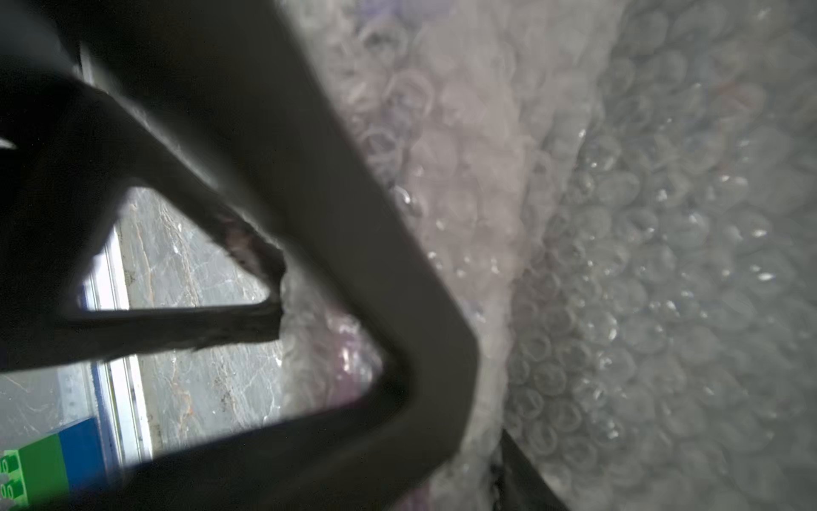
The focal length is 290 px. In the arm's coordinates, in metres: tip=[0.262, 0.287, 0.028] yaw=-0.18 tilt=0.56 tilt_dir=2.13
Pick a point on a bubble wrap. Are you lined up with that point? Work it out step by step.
Bubble wrap: at (679, 165)
Where the gripper would land: (417, 389)
Gap right in the picture: about 0.073 m
Gap up in the picture: about 0.074 m
Picture right, in the arm's axes = (cos(yaw), sin(yaw)) = (cos(-0.18), sin(-0.18)) = (0.984, -0.179)
Picture up, in the arm's axes = (-sin(yaw), cos(yaw)) = (0.179, 0.984)
Move = gap right * picture right + gap up * picture up = 0.073 * (0.984, -0.179) + 0.074 * (0.179, 0.984) = (0.085, 0.060) m
Target = tip + move = (0.262, 0.287) + (0.085, 0.060) = (0.347, 0.347) m
Distance to move = sqrt(0.085^2 + 0.060^2) = 0.104 m
Lined up (within 0.02 m)? 0.104 >= 0.02, so no
